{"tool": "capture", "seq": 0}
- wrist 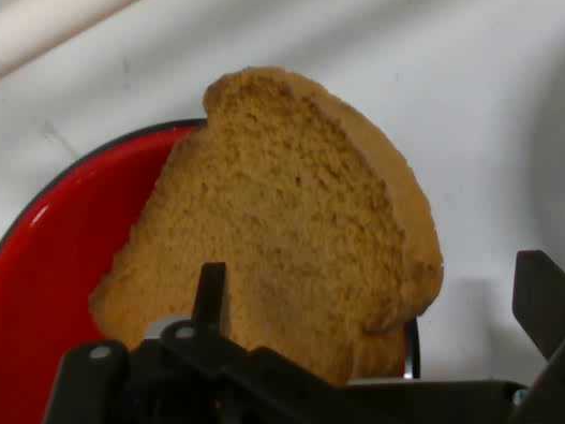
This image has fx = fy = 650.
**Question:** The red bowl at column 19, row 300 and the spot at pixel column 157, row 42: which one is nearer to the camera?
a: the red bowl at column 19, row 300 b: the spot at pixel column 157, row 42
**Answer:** a

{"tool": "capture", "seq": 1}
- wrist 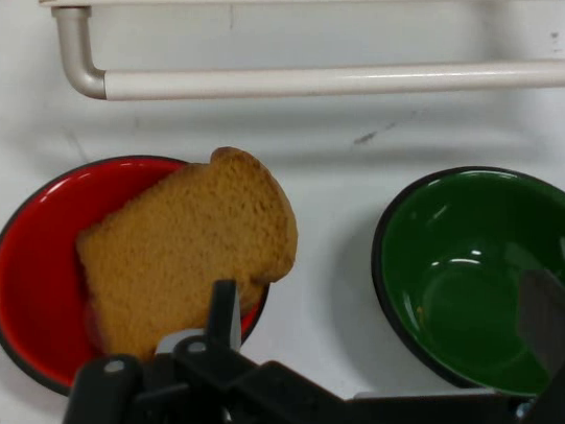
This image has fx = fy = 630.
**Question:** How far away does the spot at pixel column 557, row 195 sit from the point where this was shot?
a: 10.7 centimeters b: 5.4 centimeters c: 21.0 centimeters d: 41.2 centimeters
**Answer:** d

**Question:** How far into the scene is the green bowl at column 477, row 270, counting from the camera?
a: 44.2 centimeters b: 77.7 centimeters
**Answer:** a

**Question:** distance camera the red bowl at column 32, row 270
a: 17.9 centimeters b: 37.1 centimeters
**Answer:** b

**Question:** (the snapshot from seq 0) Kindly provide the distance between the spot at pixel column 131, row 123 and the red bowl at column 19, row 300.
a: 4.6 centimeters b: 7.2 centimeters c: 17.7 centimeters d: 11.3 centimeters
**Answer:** d

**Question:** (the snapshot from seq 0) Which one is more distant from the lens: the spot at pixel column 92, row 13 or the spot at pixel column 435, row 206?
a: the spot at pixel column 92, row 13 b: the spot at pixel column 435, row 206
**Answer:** b

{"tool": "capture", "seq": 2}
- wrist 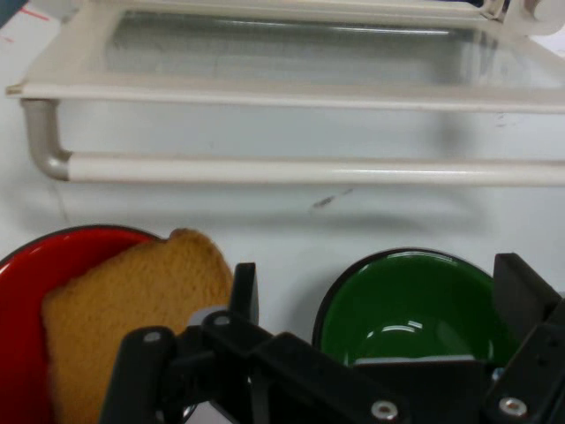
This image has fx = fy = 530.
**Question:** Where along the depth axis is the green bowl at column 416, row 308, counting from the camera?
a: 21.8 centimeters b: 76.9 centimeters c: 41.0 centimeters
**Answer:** c

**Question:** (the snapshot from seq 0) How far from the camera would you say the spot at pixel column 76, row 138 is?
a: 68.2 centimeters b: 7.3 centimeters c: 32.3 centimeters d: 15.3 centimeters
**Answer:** c

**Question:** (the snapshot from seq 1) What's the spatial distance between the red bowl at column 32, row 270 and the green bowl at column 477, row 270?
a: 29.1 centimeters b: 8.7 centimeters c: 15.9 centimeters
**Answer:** a

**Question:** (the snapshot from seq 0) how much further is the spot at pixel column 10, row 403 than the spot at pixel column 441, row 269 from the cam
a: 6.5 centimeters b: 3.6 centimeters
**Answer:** a

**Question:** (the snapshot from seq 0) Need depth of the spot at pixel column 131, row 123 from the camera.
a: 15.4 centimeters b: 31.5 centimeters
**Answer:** b

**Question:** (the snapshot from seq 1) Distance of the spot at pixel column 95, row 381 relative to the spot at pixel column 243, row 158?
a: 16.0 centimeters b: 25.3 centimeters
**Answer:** b

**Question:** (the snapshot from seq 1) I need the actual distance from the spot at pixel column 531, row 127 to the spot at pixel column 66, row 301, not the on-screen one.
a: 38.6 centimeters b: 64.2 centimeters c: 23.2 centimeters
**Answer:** a

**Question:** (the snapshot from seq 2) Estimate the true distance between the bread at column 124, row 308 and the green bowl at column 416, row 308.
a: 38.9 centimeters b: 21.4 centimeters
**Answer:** b

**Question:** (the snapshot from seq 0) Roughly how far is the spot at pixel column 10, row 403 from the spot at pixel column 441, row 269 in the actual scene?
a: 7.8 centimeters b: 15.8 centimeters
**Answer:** b

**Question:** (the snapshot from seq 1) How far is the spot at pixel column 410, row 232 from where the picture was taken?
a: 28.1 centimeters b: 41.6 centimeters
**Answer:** b

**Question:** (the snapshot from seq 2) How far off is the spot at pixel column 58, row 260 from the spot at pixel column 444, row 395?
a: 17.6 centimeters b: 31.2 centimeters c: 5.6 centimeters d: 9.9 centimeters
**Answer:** b

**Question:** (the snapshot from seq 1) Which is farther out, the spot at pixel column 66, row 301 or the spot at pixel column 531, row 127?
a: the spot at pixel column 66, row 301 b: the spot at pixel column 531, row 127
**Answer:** b

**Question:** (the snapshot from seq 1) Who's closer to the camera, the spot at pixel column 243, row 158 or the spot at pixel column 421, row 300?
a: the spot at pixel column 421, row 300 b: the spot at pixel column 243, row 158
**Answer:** b

